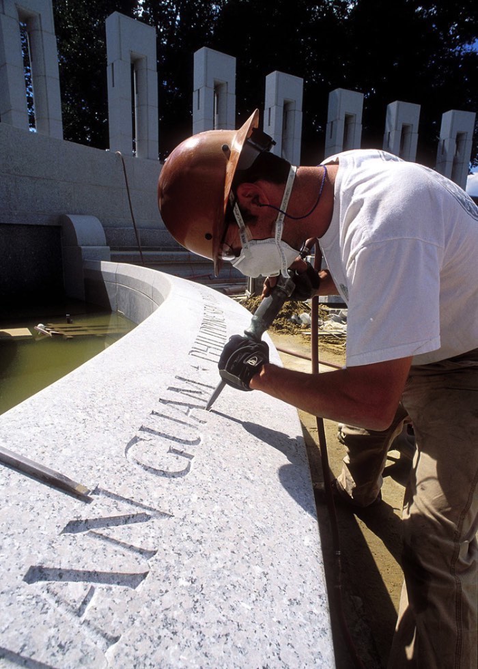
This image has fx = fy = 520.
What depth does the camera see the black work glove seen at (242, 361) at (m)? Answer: 0.968 m
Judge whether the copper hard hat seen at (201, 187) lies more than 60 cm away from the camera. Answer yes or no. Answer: yes
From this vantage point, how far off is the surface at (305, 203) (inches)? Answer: 35.4 in
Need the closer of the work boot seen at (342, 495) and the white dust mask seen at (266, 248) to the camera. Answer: the white dust mask
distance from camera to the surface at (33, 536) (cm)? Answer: 62.6 cm
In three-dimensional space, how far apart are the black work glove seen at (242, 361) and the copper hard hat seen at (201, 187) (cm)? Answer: 32.3 cm
